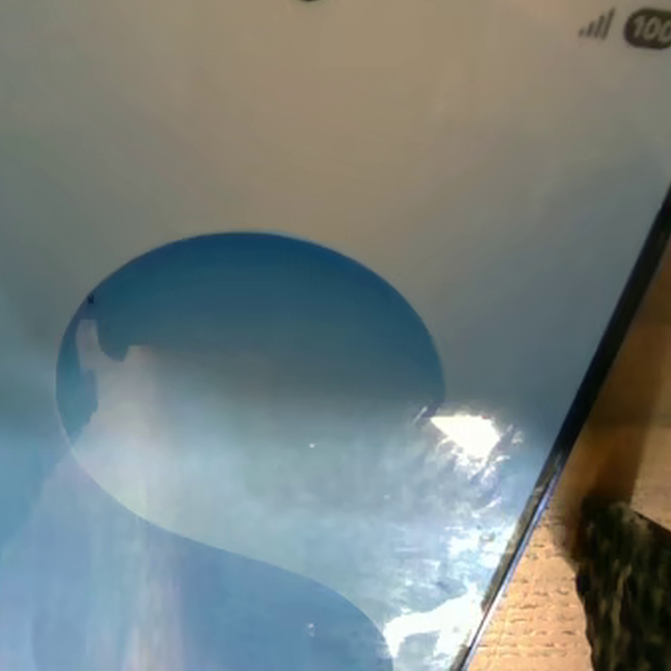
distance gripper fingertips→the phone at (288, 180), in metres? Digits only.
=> 0.058
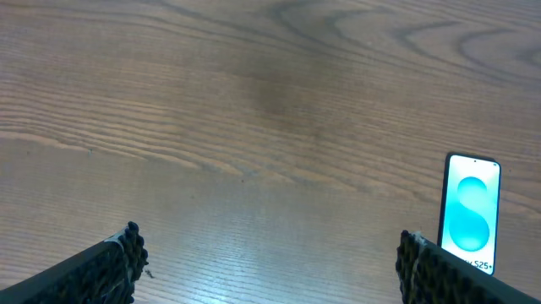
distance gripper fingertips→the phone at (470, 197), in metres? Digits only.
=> 0.397
